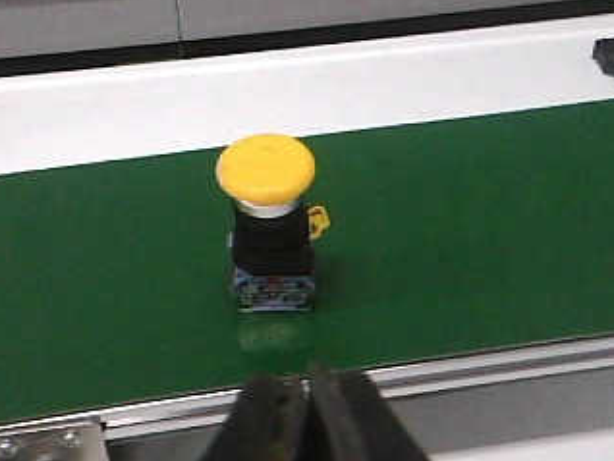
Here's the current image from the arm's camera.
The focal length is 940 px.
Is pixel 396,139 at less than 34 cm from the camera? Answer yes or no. no
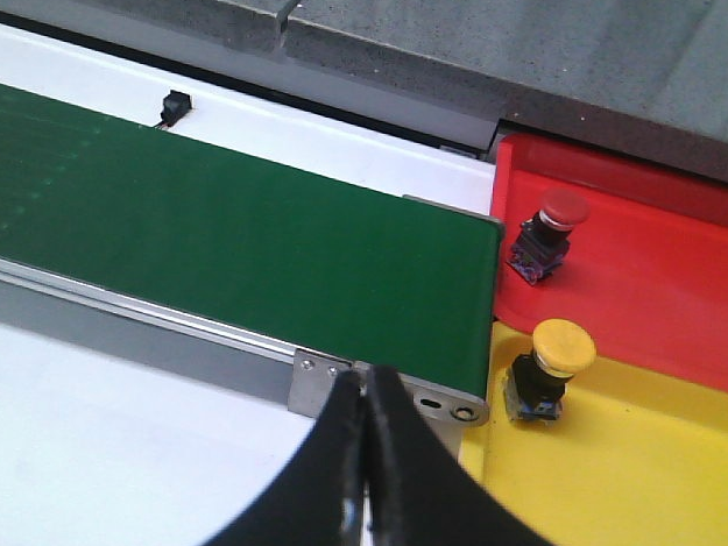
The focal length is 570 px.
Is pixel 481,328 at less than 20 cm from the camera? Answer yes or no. no
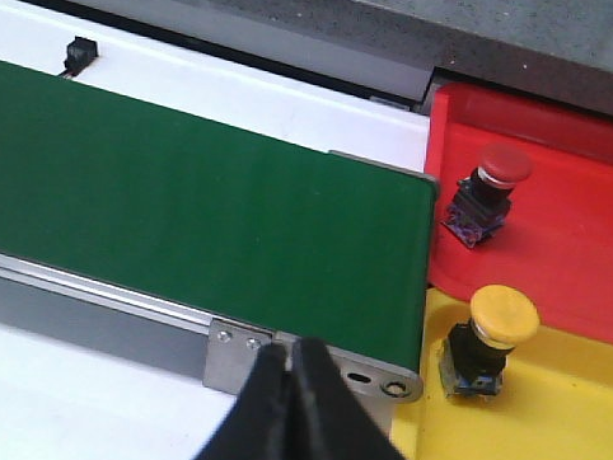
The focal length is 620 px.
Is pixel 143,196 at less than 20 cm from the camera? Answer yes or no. no
